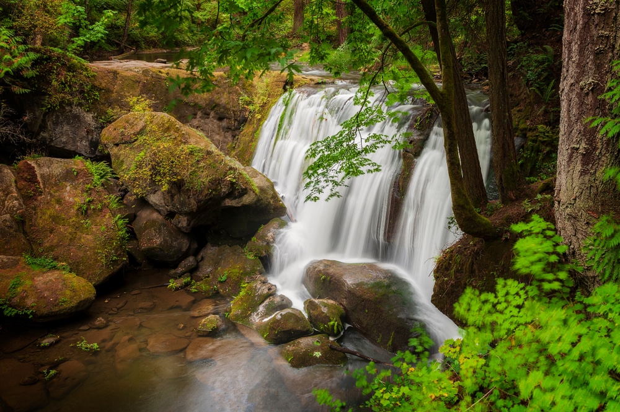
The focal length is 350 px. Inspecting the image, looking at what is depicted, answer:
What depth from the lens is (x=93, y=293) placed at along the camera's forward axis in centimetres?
606

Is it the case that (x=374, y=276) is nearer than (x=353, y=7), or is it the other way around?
(x=353, y=7)

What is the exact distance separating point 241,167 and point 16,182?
4394mm

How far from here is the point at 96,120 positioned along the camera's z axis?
349 inches

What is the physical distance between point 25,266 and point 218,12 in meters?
6.30

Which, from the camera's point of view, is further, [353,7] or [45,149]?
[45,149]

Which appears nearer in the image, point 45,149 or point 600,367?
point 600,367

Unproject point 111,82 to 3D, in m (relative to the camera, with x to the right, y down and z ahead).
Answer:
(-5.30, -3.30, 9.24)

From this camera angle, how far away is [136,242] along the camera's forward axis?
7.66m

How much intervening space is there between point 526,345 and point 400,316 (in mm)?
2800

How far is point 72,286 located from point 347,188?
5420 millimetres

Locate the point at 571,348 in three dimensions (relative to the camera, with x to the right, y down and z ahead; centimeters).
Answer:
(150, 81, 197)

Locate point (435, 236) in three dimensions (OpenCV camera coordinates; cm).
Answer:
(206, 51, 566)

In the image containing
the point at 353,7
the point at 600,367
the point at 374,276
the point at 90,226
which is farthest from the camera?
the point at 90,226

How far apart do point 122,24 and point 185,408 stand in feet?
52.5

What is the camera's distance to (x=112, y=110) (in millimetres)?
9070

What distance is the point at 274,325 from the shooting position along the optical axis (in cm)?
543

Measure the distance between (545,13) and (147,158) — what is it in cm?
801

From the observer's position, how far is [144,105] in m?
8.47

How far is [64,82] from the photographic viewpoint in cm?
841

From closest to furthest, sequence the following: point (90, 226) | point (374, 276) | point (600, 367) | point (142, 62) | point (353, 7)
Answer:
point (600, 367) < point (353, 7) < point (374, 276) < point (90, 226) < point (142, 62)

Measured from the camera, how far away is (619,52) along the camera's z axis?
2.42 m

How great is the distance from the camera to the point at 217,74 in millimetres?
11070
